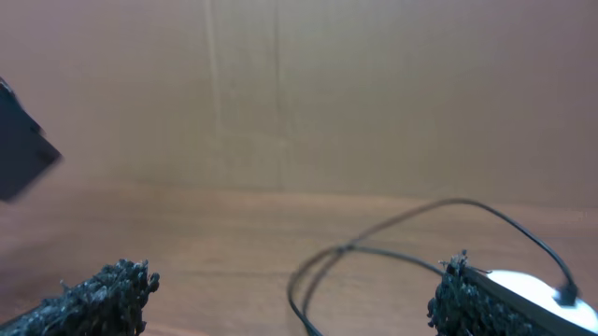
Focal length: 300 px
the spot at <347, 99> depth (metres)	0.587
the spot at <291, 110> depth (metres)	0.617
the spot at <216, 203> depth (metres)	0.631
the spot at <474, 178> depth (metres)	0.581
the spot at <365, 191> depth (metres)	0.636
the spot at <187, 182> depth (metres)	0.723
